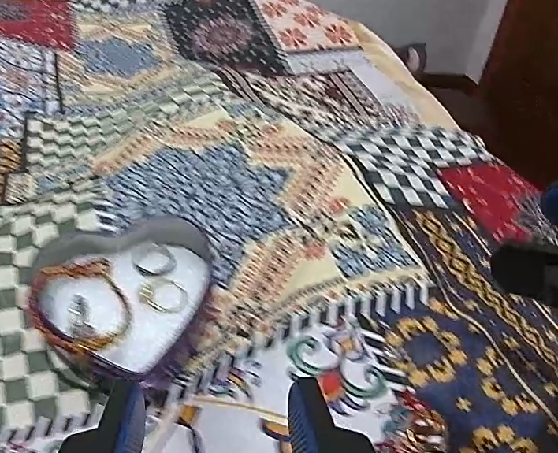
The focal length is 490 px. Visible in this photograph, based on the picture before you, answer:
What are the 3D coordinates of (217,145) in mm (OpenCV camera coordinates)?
(-46, -63, 368)

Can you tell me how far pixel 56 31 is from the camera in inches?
23.65

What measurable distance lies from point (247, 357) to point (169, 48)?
559 mm

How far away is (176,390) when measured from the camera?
232mm

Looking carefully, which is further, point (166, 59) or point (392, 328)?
point (166, 59)

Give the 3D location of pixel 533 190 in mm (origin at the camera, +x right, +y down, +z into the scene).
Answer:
(242, -38, 413)

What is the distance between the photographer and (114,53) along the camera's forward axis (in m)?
0.610

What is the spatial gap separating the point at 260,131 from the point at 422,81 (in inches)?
77.28

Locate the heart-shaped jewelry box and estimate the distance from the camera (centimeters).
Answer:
[123,299], 23.9 centimeters

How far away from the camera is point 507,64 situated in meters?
1.929

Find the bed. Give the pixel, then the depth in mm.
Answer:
(233, 142), 371 mm

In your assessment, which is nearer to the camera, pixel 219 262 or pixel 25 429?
pixel 25 429

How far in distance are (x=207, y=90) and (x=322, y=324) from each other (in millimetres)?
287

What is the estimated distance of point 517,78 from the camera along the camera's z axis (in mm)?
1887

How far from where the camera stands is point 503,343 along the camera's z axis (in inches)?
9.43

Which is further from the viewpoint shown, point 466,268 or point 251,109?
point 251,109

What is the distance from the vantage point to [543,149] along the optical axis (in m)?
1.792

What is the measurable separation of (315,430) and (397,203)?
25.0 cm

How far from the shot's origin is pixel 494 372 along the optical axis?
0.225m
